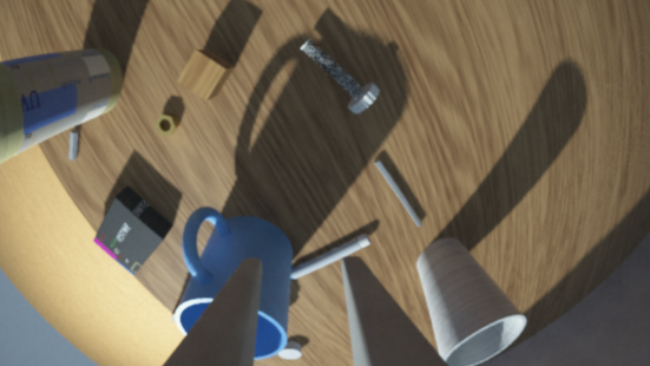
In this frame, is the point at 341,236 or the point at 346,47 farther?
the point at 341,236

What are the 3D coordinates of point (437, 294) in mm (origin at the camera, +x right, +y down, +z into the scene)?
(97, 95, 208)

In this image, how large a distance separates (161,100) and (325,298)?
0.826 feet

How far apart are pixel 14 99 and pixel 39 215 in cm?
240.6

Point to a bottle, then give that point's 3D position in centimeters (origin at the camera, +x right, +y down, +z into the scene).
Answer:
[25,105], at (-15.7, -3.9, 7.6)

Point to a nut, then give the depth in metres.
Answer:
(163,126), 0.186 metres

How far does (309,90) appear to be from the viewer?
186 millimetres

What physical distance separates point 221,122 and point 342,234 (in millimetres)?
142

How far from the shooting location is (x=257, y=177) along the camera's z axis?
0.214m

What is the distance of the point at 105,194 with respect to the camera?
0.212 m

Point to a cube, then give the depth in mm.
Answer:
(205, 73), 152 mm

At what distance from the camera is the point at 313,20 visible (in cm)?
16.4

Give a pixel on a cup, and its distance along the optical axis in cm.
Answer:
(465, 305), 17.6 cm

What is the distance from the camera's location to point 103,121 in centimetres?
18.0

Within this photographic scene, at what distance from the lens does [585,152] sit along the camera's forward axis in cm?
22.6

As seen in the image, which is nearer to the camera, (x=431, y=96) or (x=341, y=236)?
(x=431, y=96)

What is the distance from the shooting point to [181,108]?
0.184m

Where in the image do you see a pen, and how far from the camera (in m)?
(330, 255), 0.243 m

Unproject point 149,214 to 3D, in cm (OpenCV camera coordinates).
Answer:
(-15.9, 3.0, 21.2)

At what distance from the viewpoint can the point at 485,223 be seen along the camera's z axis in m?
0.253

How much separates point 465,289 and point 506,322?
0.063 meters

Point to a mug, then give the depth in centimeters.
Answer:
(225,260), 17.8 centimeters
